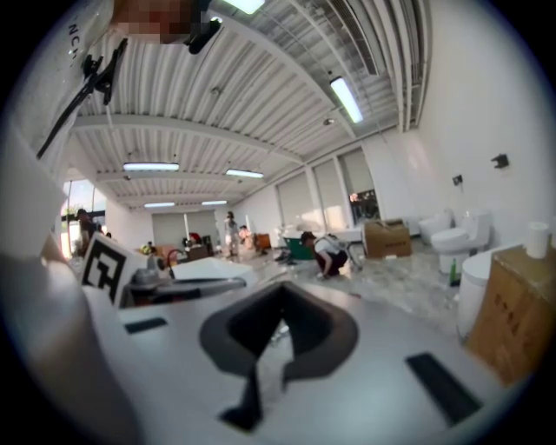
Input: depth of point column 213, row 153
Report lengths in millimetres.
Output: Approximately 2764 millimetres
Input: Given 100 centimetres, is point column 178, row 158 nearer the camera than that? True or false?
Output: False
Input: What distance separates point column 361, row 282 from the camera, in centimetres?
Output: Approximately 142.8 centimetres
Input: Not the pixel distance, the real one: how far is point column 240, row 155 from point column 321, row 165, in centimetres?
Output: Approximately 244.8 centimetres
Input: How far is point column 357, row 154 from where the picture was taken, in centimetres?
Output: Approximately 310.4 centimetres
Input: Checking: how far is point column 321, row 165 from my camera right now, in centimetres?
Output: Approximately 389.6 centimetres
